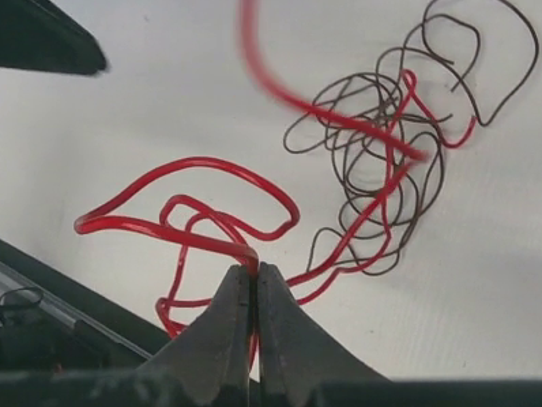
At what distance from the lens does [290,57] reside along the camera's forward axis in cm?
39.9

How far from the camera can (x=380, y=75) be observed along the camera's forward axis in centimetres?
35.3

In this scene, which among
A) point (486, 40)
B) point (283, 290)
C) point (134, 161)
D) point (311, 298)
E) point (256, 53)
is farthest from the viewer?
point (134, 161)

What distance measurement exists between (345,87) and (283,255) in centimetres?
12.7

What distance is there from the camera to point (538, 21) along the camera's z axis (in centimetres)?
29.8

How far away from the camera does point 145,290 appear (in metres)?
0.48

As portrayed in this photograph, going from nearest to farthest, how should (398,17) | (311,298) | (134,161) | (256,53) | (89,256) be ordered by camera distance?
(398,17)
(311,298)
(256,53)
(134,161)
(89,256)

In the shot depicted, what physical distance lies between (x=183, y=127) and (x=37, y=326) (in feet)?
0.87

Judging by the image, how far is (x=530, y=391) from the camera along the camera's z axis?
1.30 inches

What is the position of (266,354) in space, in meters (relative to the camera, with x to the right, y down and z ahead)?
(-0.001, 0.024, 0.084)

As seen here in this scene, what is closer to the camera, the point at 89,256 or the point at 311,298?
the point at 311,298

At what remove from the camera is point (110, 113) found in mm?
530

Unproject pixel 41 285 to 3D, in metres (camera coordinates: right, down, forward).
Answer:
(-0.259, 0.092, 0.589)

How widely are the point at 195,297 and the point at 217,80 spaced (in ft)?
0.60

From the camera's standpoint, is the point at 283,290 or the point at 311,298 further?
the point at 311,298

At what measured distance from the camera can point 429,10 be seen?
33.6 centimetres

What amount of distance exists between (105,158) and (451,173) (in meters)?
0.35

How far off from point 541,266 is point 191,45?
0.33m

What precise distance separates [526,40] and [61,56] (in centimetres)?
25.1

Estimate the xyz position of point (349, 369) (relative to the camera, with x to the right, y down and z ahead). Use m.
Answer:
(0.012, 0.025, 0.078)

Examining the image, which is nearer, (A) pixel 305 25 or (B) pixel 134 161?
(A) pixel 305 25

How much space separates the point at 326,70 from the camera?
38.0cm

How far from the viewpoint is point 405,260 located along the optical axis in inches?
13.18
